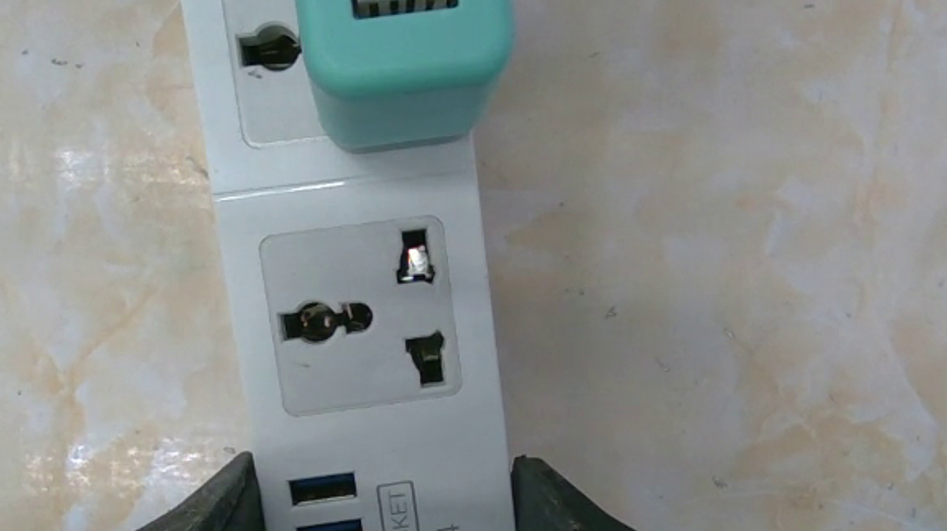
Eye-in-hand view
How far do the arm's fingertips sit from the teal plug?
0.090 meters
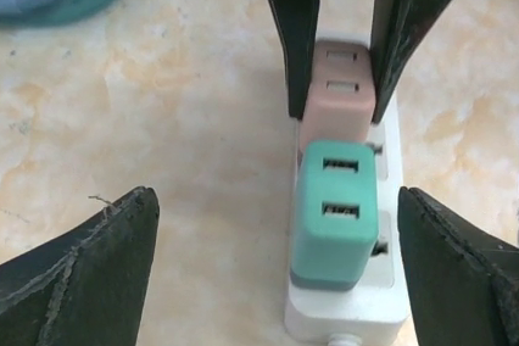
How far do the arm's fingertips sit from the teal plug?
0.036 meters
